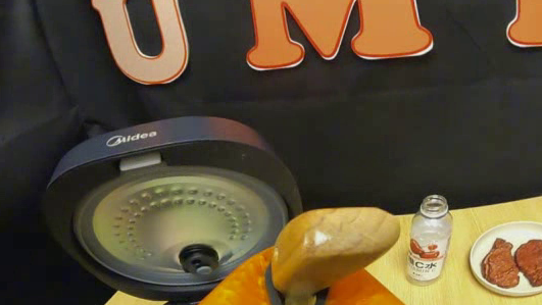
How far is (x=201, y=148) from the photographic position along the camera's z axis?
8.70 inches

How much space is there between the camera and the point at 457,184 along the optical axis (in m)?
0.643

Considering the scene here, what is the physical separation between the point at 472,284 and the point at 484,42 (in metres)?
0.493

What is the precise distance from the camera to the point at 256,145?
0.234 m

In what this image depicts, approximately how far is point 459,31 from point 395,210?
0.477m

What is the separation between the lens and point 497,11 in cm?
43.9

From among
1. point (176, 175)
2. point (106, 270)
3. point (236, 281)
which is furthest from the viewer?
point (106, 270)

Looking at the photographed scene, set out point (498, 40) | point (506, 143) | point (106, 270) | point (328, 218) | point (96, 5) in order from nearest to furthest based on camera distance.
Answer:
1. point (328, 218)
2. point (106, 270)
3. point (498, 40)
4. point (506, 143)
5. point (96, 5)

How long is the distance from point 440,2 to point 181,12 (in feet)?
1.764

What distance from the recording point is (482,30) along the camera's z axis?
0.468 metres

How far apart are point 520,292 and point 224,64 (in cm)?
75.2

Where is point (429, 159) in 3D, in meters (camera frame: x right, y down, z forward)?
(0.332, 0.027, 0.637)

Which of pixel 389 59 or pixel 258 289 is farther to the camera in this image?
pixel 389 59

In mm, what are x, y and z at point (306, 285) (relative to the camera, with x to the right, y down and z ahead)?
(11, 52, 103)

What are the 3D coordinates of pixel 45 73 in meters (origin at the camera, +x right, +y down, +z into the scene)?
(-0.687, -0.231, 0.787)

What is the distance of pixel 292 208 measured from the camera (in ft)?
0.975

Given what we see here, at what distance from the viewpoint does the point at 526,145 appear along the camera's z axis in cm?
54.4

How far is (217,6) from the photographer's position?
1.991 ft

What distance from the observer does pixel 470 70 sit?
517mm

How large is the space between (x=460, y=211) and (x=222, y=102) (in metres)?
0.607

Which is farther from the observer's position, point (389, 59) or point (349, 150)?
point (349, 150)

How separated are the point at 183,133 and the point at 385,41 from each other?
18.64 inches

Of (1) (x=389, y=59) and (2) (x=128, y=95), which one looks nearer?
(1) (x=389, y=59)
